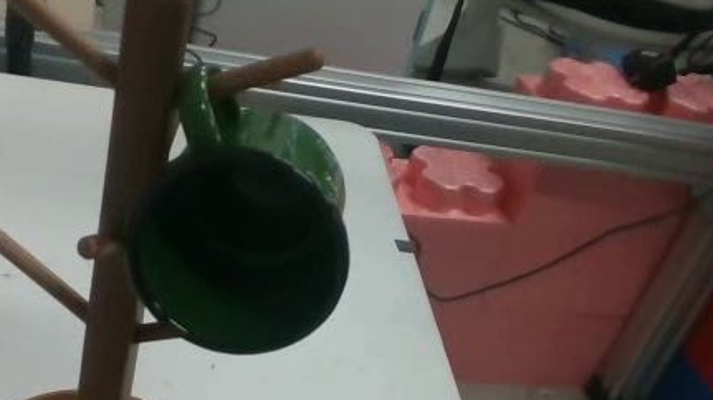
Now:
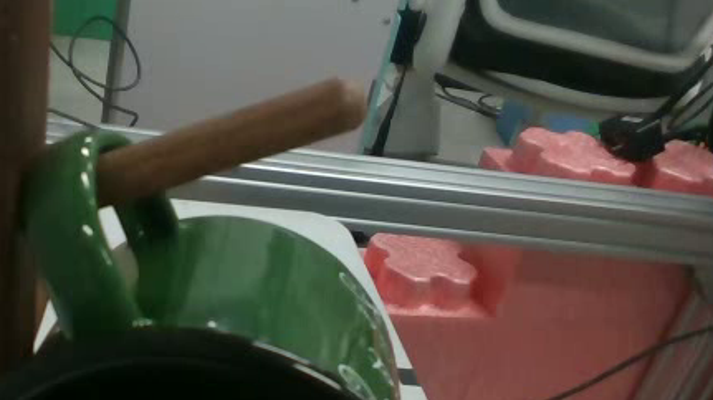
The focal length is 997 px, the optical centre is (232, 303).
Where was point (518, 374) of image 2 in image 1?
[535, 274]
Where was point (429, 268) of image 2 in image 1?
[460, 178]
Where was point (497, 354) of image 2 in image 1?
[516, 256]
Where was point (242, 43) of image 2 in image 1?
out of view
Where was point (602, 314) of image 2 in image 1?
[612, 225]
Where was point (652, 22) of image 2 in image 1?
out of view
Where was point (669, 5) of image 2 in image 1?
out of view
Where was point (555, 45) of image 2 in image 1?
out of view
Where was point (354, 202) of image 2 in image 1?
[393, 117]
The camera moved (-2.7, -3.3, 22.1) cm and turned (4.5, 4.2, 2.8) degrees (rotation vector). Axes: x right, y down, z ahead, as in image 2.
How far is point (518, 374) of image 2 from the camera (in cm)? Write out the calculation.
In image 1: (535, 274)
Lens distortion: small
Corrected for the turn = (535, 274) rotated by (-4.5, -4.2, -2.8) degrees = (457, 339)
Shift in x = 457 − 518 = -61 px
Pixels from centre = 457 − 232 = 225 px
Depth = (focal length × move right − pixels from centre × move ahead) / shift = (997 × (-2.7) − 225 × 22.1) / (-61) = (-2691.9 − 4972.5) / (-61) = -7664.4 / (-61) = 125.6 cm
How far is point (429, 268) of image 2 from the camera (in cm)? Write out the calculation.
In image 1: (460, 178)
Lens distortion: small
Corrected for the turn = (460, 178) rotated by (-4.5, -4.2, -2.8) degrees = (379, 249)
Shift in x = 379 − 429 = -50 px
Pixels from centre = 379 − 232 = 147 px
Depth = (focal length × move right − pixels from centre × move ahead) / shift = (997 × (-2.7) − 147 × 22.1) / (-50) = (-2691.9 − 3248.7) / (-50) = -5940.6 / (-50) = 118.8 cm
